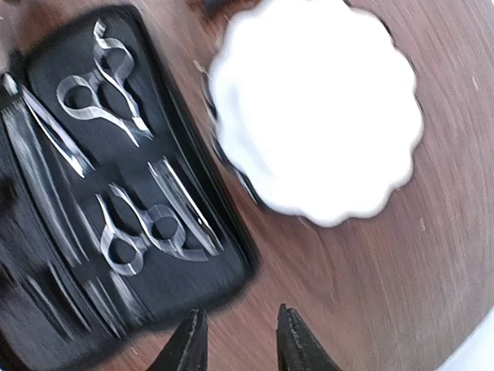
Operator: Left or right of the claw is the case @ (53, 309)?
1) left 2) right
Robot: 1)
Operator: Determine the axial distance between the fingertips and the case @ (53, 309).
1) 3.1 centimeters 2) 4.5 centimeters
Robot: 1)
